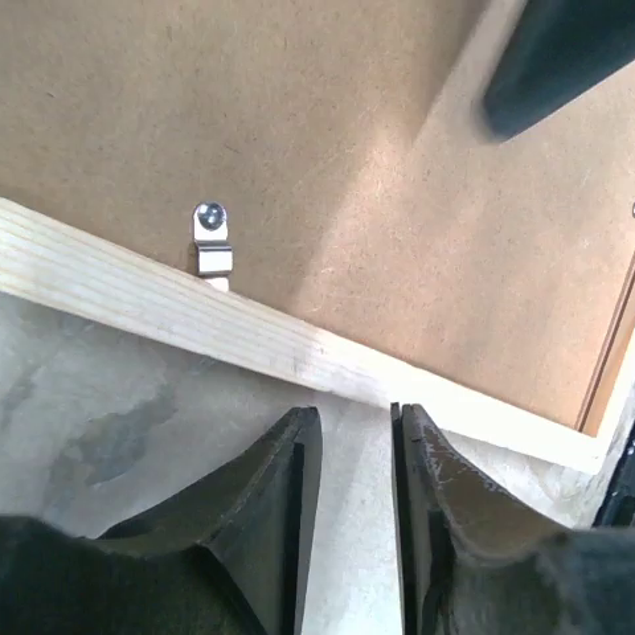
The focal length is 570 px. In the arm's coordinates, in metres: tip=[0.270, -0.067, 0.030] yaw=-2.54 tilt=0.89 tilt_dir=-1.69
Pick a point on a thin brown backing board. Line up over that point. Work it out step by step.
Thin brown backing board: pixel (435, 241)
Spot straight below the gripper: (340, 410)
Offset right in the image ≈ 0.039 m
Offset up in the image ≈ 0.043 m
Image right, in the arm's axes = (cos(yaw), sin(yaw)) = (cos(-2.54), sin(-2.54)) = (-0.824, -0.566)
Image up, in the arm's axes = (-sin(yaw), cos(yaw)) = (0.566, -0.824)
Move = offset right × image right + offset up × image up = 0.039 × (-0.824, -0.566) + 0.043 × (0.566, -0.824) = (-0.008, -0.058) m
Target = tip + move = (0.270, -0.067) + (-0.008, -0.058) = (0.262, -0.125) m
Length of the move = √((-0.008)² + (-0.058)²) = 0.059 m
Lined up to begin with (within 0.02 m)? 0.059 ≥ 0.02, so no
